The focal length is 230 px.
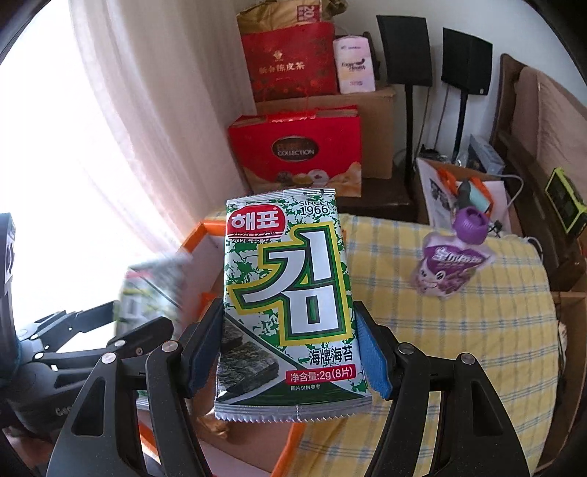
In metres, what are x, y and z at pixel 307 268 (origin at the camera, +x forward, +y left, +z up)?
(0.118, -0.010, -0.013)

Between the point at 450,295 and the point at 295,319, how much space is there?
0.195m

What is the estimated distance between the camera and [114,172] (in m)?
0.245

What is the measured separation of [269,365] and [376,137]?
59.1cm

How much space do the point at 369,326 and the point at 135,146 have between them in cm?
33.4

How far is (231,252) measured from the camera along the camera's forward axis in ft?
0.412

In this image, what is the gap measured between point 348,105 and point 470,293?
0.483 m

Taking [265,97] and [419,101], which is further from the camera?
[419,101]

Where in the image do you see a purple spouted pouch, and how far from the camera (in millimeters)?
(451,268), 175 millimeters

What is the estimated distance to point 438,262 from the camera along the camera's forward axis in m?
0.173

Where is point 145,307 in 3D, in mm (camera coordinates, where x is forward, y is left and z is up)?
(150, 114, -51)

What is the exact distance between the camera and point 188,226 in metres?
0.368

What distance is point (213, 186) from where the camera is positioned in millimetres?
438

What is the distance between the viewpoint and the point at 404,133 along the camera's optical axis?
2.382 feet

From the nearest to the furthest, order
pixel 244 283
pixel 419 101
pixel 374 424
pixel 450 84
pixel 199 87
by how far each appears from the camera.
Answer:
1. pixel 244 283
2. pixel 374 424
3. pixel 199 87
4. pixel 450 84
5. pixel 419 101

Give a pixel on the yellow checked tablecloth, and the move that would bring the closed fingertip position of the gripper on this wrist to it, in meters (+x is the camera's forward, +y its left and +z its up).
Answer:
(459, 349), offset (0.036, -0.177, -0.074)

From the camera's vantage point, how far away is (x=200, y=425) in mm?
166

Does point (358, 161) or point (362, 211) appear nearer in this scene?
point (358, 161)

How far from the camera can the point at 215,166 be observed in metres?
0.428
